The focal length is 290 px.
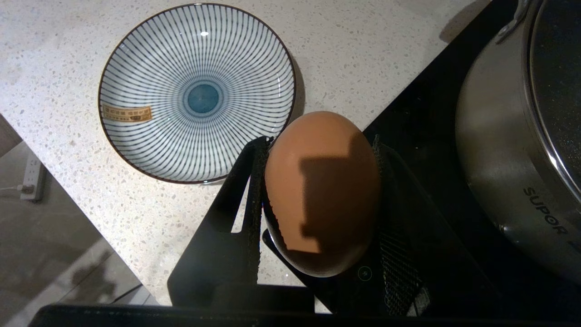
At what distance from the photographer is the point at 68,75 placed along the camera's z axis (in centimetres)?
29.6

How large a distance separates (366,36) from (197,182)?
0.737ft

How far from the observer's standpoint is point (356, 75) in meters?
0.295

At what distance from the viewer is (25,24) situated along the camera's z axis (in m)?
0.310

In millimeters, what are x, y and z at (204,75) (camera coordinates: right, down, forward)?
(-87, -89, 291)

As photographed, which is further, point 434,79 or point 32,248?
point 32,248

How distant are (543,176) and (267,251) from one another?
0.201 meters

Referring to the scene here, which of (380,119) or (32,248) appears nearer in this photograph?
(380,119)

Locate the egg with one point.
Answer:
(322, 190)

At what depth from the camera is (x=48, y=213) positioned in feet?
3.581

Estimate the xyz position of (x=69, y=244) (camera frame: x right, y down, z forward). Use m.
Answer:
(-0.820, 0.294, 1.065)

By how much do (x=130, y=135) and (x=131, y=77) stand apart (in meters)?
0.061

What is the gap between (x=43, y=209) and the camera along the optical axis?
3.594ft

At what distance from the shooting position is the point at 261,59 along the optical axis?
288 millimetres

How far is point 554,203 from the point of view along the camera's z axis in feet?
0.524

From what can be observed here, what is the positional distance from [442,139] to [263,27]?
19.9 cm

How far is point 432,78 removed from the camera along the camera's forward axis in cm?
28.6
